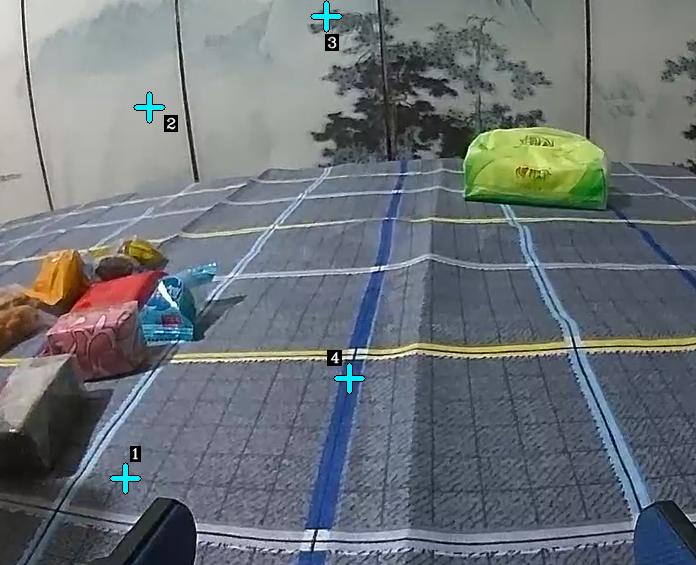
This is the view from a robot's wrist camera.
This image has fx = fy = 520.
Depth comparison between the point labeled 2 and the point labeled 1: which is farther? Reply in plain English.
The point labeled 2 is more distant.
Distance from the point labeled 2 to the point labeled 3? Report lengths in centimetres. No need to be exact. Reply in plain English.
Around 50 cm.
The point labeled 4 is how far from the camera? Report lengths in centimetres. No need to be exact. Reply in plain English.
23 cm, roughly.
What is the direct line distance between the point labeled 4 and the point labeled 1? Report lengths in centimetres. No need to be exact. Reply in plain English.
11 cm or so.
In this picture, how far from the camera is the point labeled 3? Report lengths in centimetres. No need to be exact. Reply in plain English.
Its depth is about 108 cm.
